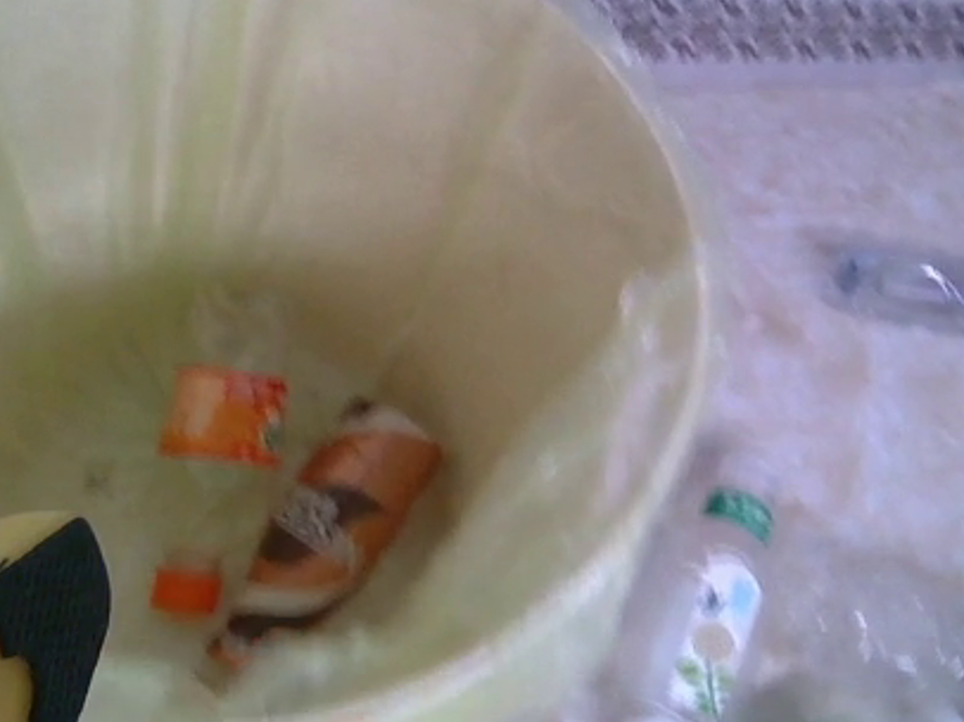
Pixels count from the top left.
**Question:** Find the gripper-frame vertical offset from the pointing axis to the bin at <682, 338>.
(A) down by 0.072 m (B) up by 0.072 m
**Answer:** (A) down by 0.072 m

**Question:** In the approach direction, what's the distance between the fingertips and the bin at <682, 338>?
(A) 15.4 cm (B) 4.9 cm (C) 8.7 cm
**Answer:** (A) 15.4 cm

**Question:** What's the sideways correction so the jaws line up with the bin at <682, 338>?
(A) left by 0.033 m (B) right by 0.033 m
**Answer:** (B) right by 0.033 m

